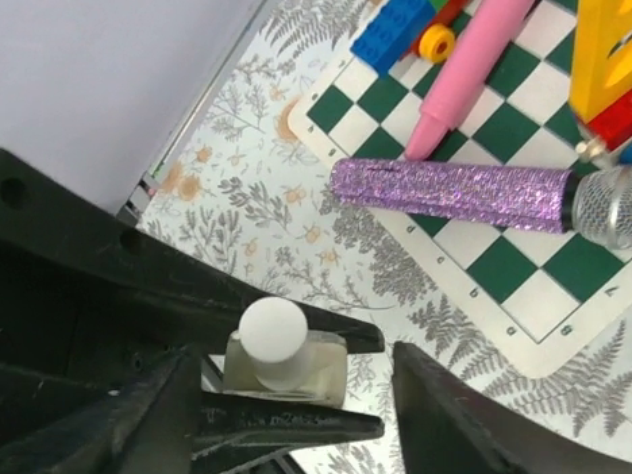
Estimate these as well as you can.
**To swap the places of the bottle at (285, 359) and the yellow triangle, which way in the image must the yellow triangle move, left or right?**
left

**If a sideways scanning beam hits the purple glitter microphone after the bottle at (285, 359), is it travelling toward the left or right?**
right

**Suppose the white cap at (273, 322) stays put and the purple glitter microphone gets nudged toward it. Seen from the camera, does the purple glitter microphone slide right or left?**
left

**If the photo were rotated 90 degrees clockwise, which would be further left: the white cap at (273, 322) or the purple glitter microphone?**
the white cap

**If every pixel's y were replaced by height minus y, which side would the yellow triangle land on, left or right?**
right

**In a depth image where larger numbers mean farther from the camera, which would have the smaller value, the bottle at (285, 359) or the purple glitter microphone?**
the bottle

